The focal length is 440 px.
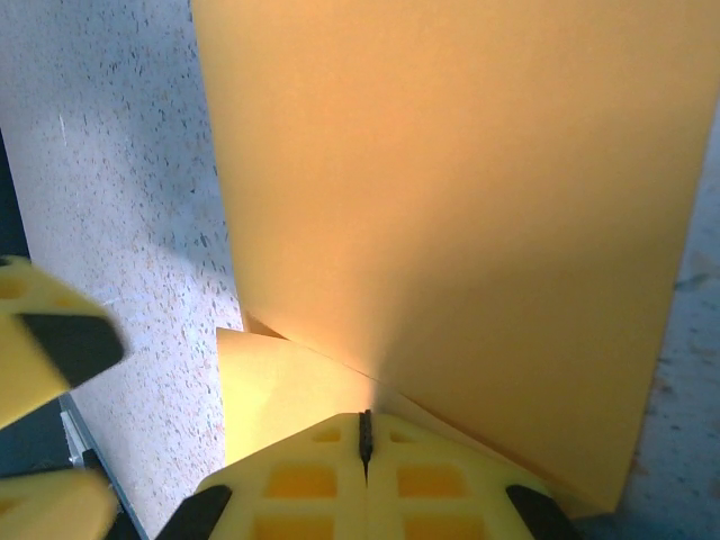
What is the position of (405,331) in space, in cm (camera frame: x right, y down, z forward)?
(0.8, 1.1, 8.2)

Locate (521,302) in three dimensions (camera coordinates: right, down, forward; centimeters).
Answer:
(2.3, 0.4, 6.4)

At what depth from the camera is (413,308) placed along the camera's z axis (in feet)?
0.260

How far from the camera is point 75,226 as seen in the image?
0.968ft

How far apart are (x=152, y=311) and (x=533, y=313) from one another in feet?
0.607

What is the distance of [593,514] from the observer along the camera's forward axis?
6.2 centimetres

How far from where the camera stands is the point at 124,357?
12.2 centimetres

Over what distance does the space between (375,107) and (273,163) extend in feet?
0.111

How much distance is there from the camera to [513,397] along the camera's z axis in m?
0.068

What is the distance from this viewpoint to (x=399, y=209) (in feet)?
0.252

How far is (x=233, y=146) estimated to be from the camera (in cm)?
11.3

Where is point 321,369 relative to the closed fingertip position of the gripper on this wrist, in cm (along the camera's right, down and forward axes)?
(-1.1, -1.2, 1.2)

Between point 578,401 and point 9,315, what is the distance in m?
0.124

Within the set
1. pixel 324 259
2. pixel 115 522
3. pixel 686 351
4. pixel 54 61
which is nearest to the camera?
pixel 686 351

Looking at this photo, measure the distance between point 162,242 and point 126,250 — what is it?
55mm

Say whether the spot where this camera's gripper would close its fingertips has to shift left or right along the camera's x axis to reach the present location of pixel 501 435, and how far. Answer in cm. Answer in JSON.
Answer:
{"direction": "right", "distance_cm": 2.1}

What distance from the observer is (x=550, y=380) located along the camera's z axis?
0.206 feet

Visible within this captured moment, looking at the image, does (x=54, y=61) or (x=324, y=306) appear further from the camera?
(x=54, y=61)

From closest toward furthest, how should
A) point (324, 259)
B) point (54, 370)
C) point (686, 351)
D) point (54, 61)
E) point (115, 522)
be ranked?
point (686, 351)
point (324, 259)
point (54, 370)
point (54, 61)
point (115, 522)

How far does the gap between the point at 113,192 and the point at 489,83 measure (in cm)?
20.5

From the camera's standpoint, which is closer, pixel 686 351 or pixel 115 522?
pixel 686 351

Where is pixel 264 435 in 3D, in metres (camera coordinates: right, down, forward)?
(-0.030, 0.049, 0.134)

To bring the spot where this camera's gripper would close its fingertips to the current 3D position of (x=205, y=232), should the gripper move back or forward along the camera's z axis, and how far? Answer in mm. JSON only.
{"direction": "forward", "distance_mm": 48}

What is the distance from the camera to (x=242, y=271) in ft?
0.409

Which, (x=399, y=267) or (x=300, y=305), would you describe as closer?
(x=399, y=267)

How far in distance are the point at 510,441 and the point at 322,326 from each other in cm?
4.7

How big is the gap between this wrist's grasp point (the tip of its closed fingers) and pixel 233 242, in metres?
0.067
